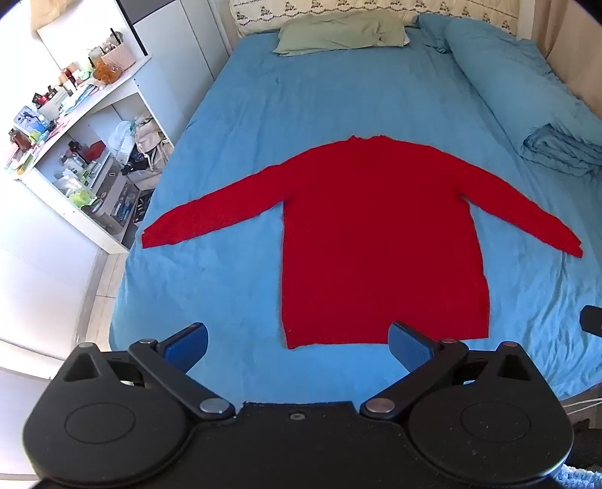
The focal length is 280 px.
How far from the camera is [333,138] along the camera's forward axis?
2.478 feet

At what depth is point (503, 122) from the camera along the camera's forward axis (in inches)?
24.76

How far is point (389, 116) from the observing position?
769 mm

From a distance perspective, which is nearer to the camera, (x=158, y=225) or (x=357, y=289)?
(x=357, y=289)

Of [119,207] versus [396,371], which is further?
[119,207]

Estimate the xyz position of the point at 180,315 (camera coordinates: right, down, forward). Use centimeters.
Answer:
(-26.3, 12.3, 57.7)

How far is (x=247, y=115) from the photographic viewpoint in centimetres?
88.5

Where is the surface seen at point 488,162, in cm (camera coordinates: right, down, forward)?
(54.3, -28.0, 62.2)

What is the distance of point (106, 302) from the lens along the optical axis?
117.6 cm

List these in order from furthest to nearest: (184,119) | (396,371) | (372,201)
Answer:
(184,119)
(372,201)
(396,371)

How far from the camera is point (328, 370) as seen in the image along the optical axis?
1.568 feet

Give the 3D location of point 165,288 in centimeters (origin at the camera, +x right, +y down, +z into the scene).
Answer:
(-31.8, 6.6, 61.4)

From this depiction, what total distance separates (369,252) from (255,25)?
1.625m

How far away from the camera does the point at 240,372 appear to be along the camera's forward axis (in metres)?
0.504

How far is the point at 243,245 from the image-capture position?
0.639m

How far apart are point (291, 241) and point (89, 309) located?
1264mm

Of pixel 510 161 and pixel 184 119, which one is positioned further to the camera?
pixel 184 119

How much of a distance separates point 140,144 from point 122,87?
0.318m

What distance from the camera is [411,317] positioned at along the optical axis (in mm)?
491

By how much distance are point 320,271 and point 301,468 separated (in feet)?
1.756

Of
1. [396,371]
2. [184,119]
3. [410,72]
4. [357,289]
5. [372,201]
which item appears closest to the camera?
[396,371]

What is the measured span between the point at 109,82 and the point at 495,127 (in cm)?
142.2

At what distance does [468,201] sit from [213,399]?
70.7cm
